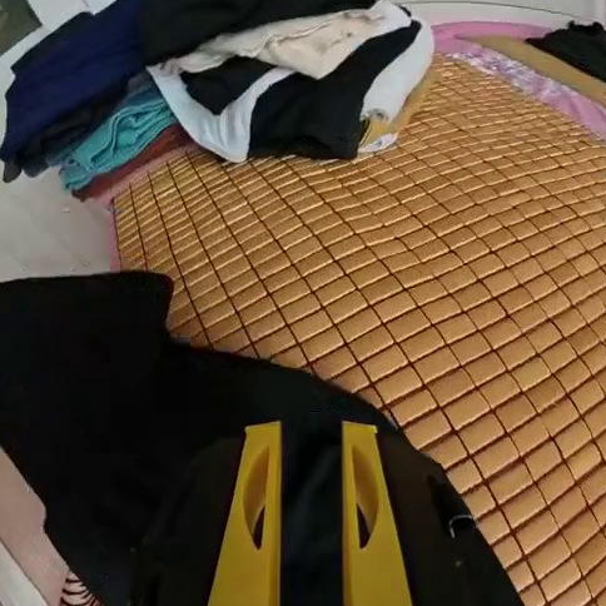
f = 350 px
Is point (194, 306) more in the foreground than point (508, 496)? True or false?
False
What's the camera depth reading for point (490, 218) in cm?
Point (490, 218) sits about 41.9 centimeters away.
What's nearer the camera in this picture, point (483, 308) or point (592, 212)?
The closer one is point (483, 308).
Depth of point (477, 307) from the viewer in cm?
It's about 35.0 centimeters away.
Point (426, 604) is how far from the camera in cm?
I'd say 4.6 centimeters.
